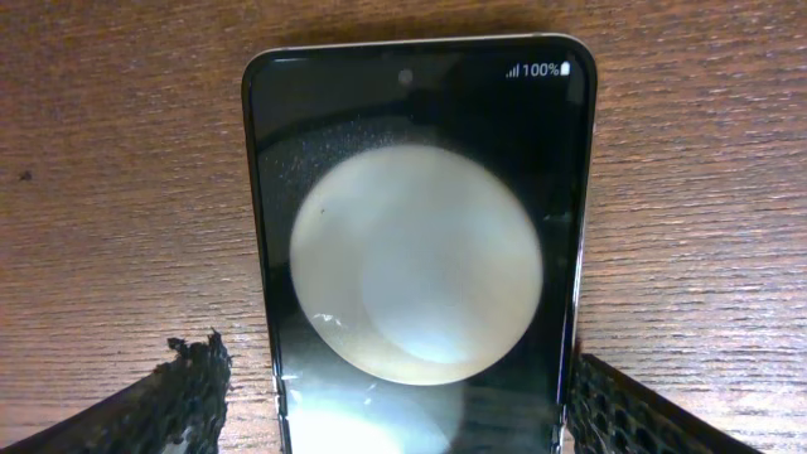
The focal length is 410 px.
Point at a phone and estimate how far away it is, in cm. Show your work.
Location: (419, 138)
Edges: (259, 244), (581, 244)
Apparent size = 581 - 259 = 322 px
True size ≈ 7.2 cm
Distance from the camera = focal length · true size / apparent size = 410 · 7.2 / 322 = 9.2 cm
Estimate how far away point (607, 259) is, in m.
0.09
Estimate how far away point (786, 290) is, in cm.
8.5
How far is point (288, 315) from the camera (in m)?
0.10
